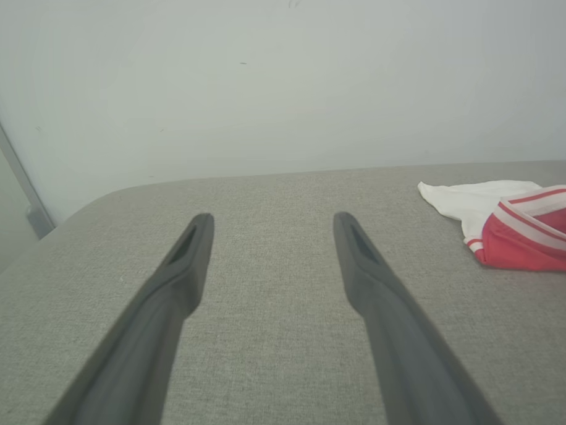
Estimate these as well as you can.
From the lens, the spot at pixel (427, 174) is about 17.2 in away.
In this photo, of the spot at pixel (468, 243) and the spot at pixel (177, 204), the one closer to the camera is the spot at pixel (468, 243).
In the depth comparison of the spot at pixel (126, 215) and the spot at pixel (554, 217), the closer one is the spot at pixel (554, 217).
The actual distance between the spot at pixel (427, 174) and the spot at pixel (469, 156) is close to 12.1 in.
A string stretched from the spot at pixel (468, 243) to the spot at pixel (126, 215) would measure 16.9 in.
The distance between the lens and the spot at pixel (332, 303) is 9.9 in.
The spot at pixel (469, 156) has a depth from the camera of 25.8 in.
